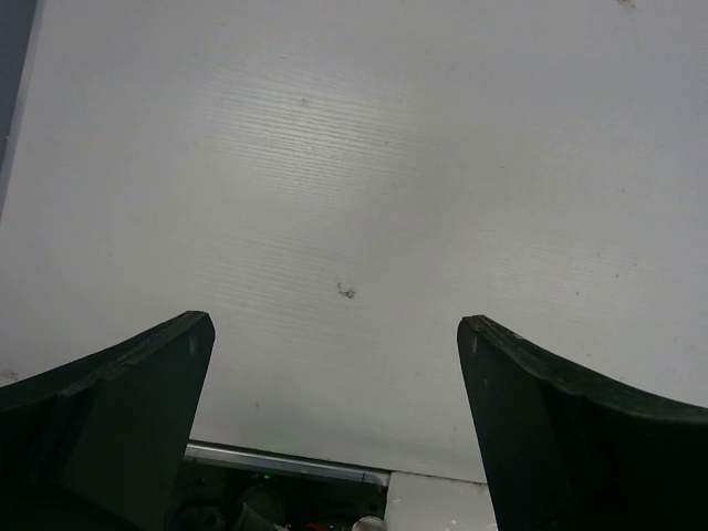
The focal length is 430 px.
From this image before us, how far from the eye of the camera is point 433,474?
1.163 feet

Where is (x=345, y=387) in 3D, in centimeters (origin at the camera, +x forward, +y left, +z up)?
(35.1, 0.3, -9.3)

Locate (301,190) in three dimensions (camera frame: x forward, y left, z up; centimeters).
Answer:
(35.1, 3.9, 6.6)

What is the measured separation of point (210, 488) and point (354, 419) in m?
0.128

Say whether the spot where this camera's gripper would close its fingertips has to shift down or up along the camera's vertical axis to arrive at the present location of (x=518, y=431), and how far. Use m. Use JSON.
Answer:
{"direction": "down", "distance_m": 0.021}

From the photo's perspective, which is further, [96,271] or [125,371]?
[96,271]

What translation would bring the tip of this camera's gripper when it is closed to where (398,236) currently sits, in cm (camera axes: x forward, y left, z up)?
(20.6, -4.6, 4.7)

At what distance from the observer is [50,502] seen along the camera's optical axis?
6.9cm

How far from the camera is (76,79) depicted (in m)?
0.343

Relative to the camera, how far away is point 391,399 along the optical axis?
13.91 inches

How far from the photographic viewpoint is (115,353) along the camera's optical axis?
0.099 m

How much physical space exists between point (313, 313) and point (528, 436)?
0.264 metres

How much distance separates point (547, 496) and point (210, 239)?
309 millimetres

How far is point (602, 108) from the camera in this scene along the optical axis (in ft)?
1.206

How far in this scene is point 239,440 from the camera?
346 millimetres

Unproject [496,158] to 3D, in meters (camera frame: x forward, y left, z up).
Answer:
(0.361, -0.123, 0.096)

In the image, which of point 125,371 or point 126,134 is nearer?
point 125,371

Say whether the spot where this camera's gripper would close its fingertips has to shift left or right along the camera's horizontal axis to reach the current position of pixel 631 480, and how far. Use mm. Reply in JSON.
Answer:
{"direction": "right", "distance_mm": 47}

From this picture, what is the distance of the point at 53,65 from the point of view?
34.2cm

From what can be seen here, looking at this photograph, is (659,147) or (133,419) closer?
(133,419)

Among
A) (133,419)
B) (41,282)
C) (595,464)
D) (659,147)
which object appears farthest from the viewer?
(659,147)

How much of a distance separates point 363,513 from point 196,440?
15.0cm

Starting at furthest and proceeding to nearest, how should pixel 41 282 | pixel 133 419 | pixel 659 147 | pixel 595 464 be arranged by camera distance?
pixel 659 147 > pixel 41 282 > pixel 133 419 > pixel 595 464

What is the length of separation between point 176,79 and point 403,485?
1.243 ft

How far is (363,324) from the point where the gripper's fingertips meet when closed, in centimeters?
20.6

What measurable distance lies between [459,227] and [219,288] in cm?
20.2

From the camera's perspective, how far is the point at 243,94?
13.77 inches
